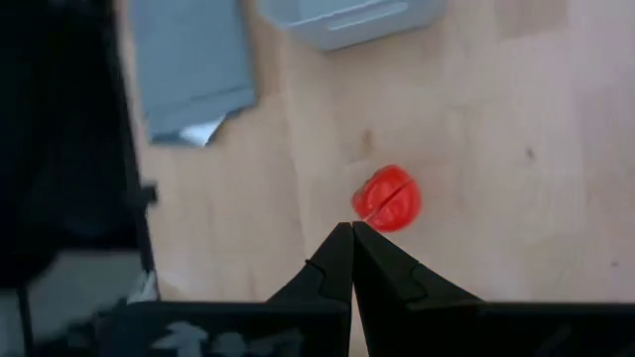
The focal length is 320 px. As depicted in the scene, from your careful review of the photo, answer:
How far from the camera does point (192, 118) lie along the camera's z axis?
31.9 cm

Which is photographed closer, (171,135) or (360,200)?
(360,200)

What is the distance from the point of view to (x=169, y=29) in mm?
319

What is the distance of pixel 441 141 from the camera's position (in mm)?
273

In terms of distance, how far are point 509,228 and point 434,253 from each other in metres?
0.064

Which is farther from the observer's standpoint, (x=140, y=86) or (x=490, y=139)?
(x=140, y=86)

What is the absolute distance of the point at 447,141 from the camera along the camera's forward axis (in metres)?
0.272

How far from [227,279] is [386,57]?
271mm

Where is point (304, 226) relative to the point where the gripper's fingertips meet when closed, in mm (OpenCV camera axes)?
(-25, 27, 203)

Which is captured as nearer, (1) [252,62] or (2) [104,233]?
(1) [252,62]

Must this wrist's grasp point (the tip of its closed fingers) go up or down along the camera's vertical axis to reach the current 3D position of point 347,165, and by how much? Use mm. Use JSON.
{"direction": "up", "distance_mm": 32}

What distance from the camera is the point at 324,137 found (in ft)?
0.980

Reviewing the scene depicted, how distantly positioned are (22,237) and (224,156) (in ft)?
0.991

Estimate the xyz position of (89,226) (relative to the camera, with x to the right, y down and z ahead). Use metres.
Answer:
(-0.276, 0.057, 0.382)

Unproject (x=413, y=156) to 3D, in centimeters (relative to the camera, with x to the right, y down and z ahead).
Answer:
(8.3, -2.1, 28.1)

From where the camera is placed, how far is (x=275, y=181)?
12.44 inches

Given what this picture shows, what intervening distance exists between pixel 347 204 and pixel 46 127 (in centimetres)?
36.9

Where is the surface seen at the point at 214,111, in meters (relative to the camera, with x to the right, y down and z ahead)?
(-0.102, -0.067, 0.314)

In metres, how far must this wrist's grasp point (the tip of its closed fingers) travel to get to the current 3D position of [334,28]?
0.178

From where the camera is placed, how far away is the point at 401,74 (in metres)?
0.277

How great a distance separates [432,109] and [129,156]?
1.053 ft

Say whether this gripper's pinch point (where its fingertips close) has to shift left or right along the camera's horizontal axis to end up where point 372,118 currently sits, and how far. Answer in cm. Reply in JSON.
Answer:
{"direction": "right", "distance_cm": 3.7}

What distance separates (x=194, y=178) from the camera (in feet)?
1.112

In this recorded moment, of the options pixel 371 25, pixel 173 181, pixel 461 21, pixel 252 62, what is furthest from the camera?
pixel 173 181

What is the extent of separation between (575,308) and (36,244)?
53.3 cm

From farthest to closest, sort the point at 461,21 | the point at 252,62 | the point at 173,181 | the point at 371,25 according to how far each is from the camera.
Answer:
the point at 173,181, the point at 252,62, the point at 461,21, the point at 371,25

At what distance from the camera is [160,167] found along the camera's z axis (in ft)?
1.143
